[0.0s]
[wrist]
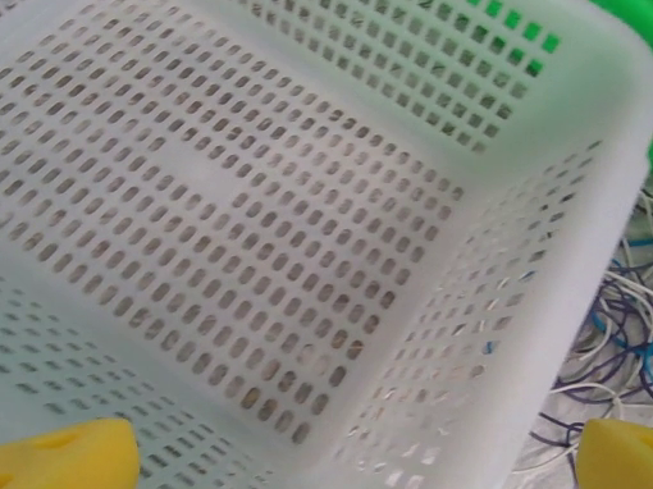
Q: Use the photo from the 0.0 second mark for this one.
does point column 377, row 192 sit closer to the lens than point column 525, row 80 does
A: no
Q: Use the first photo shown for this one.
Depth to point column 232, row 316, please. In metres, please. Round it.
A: The distance from the camera to point column 232, row 316 comes out to 0.25m.
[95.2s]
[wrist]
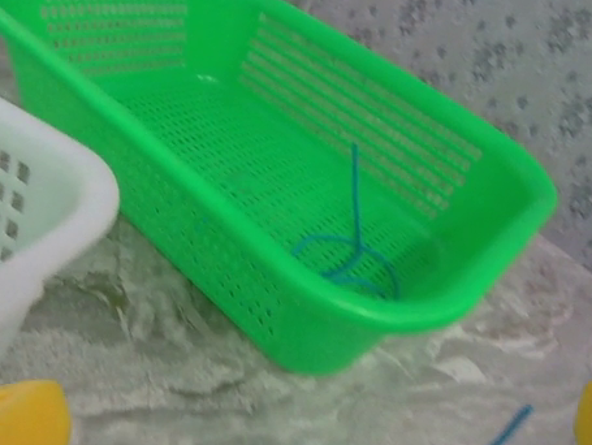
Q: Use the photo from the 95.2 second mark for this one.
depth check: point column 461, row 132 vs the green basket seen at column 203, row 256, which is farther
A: Out of point column 461, row 132 and the green basket seen at column 203, row 256, the one further from the camera is point column 461, row 132.
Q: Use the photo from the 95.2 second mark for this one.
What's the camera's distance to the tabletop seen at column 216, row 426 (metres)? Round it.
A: Judging by eye, the tabletop seen at column 216, row 426 is 0.25m from the camera.
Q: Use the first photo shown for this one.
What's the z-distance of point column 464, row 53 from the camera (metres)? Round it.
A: The z-distance from the camera to point column 464, row 53 is 0.26m.
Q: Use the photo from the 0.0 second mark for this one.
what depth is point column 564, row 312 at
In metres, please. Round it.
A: The estimated depth of point column 564, row 312 from the camera is 0.16m.
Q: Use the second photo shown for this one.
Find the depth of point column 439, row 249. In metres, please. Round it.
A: Along the camera's viewing axis, point column 439, row 249 is 0.40m out.
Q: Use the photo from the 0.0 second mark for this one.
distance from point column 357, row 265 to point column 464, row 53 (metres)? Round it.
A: A straight line from point column 357, row 265 to point column 464, row 53 would be 0.12m long.
